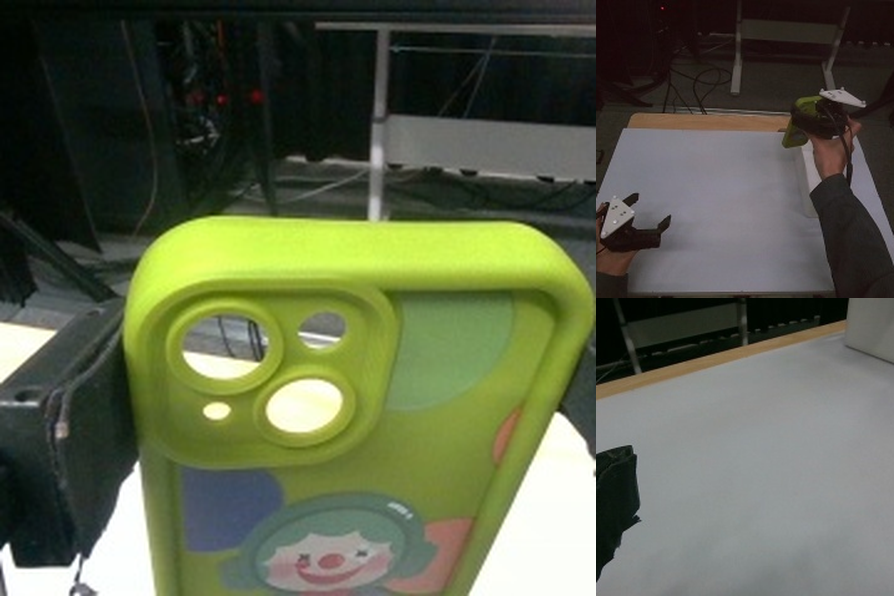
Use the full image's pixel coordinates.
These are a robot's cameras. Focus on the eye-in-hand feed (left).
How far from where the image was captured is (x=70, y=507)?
67mm

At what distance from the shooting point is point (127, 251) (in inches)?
67.16

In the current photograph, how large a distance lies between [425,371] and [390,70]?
5.935 feet

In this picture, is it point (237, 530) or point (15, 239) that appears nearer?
point (237, 530)

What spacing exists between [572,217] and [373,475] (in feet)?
6.450

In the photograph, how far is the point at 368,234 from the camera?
0.079 metres

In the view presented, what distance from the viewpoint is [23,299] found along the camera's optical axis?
1560mm

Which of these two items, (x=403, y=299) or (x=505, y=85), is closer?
(x=403, y=299)

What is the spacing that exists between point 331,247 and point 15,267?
1653mm

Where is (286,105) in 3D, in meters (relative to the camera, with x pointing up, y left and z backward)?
(0.745, 0.042, -2.083)

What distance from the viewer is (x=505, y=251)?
0.254 ft

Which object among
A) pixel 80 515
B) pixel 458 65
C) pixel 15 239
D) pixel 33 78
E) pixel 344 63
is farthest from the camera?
pixel 344 63

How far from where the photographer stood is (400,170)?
2.088m

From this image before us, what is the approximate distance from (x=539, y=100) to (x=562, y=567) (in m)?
1.706

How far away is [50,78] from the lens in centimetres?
133.4

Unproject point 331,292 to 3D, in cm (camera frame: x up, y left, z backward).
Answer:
(0.1, -0.5, -7.4)

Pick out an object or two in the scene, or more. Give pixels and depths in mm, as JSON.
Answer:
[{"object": "phone case", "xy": [423, 495], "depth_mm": 98}]

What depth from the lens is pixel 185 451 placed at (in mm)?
85
